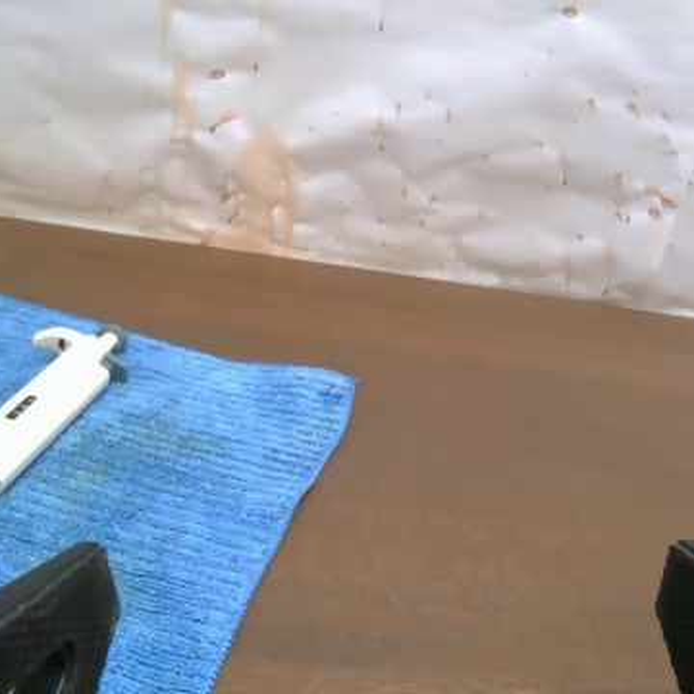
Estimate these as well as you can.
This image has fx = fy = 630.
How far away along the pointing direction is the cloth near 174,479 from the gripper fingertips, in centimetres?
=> About 19.2 centimetres along the axis.
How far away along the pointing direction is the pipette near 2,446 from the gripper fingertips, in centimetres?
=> About 17.8 centimetres along the axis.
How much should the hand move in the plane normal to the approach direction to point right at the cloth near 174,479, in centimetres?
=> The alignment correction needed for the cloth near 174,479 in the gripper's frame is 11.9 centimetres to the left and 13.9 centimetres down.
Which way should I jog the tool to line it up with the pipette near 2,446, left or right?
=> Left, I think.
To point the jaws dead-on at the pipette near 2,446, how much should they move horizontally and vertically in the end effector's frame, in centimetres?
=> The gripper should go 20.0 centimetres to the left and 11.2 centimetres down.
